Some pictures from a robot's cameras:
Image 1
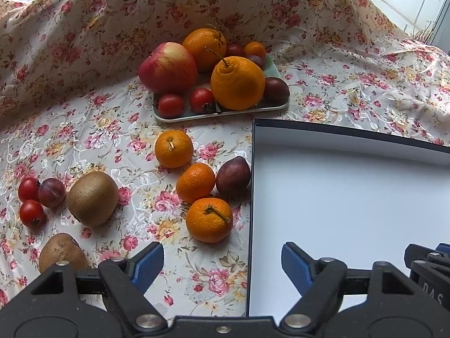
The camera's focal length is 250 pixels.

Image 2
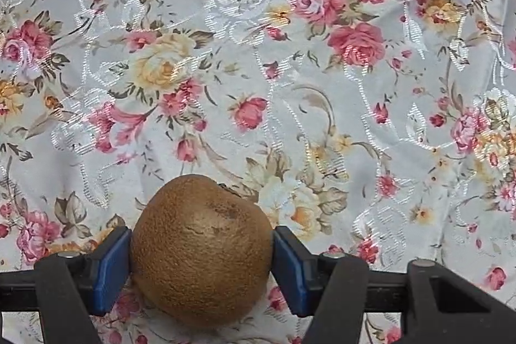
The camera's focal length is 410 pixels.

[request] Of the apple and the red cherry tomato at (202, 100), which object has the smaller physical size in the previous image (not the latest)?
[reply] the red cherry tomato
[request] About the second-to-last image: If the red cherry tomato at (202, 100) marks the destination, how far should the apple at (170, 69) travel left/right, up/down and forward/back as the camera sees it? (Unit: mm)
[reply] right by 38 mm, down by 35 mm, forward by 20 mm
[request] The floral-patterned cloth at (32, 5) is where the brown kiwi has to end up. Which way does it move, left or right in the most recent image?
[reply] left
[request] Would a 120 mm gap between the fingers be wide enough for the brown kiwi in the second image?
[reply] yes
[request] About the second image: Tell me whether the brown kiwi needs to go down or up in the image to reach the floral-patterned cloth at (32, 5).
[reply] up
